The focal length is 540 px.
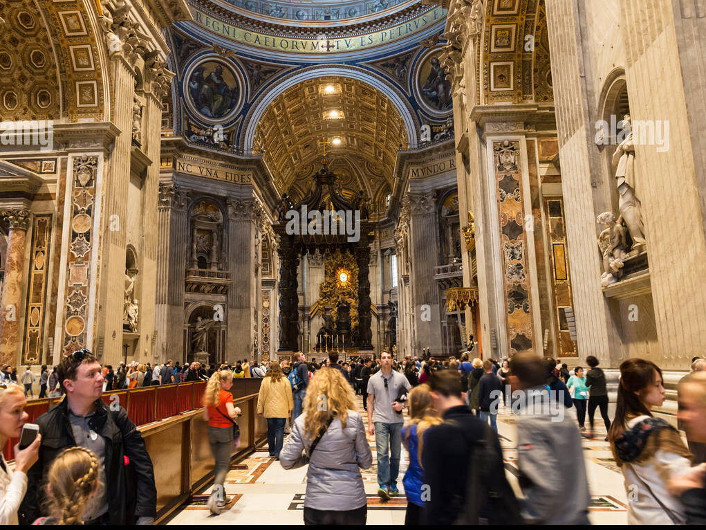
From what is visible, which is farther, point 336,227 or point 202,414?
point 336,227

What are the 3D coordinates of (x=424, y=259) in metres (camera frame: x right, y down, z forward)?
(3.64, -0.27, 27.73)

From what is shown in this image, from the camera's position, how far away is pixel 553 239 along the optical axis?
1230 cm

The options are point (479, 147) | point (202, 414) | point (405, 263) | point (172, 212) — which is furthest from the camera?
point (405, 263)

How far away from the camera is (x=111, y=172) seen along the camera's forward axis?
486 inches

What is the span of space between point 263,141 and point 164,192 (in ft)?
28.9

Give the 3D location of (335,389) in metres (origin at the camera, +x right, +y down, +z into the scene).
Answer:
(-0.09, 0.65, 2.82)

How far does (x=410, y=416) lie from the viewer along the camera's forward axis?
10.7 feet

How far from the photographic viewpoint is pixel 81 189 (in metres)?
12.1

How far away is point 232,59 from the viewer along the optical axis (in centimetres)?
2794

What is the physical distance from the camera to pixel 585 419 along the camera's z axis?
8.43 metres

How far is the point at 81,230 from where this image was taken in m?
12.0

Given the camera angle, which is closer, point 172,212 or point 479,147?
point 479,147

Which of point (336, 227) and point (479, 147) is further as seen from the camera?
point (336, 227)

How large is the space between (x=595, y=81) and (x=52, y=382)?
10.5 metres

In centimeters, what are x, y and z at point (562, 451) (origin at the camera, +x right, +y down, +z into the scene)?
(72, 64, 192)

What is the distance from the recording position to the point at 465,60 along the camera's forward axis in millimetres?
14084

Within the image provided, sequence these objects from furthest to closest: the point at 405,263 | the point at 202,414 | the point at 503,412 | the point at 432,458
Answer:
1. the point at 405,263
2. the point at 503,412
3. the point at 202,414
4. the point at 432,458

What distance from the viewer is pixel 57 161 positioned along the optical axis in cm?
1238

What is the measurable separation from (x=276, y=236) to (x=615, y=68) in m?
33.0

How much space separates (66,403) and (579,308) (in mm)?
6905

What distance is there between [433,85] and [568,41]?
73.2ft

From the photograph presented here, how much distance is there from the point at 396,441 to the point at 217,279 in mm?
23004
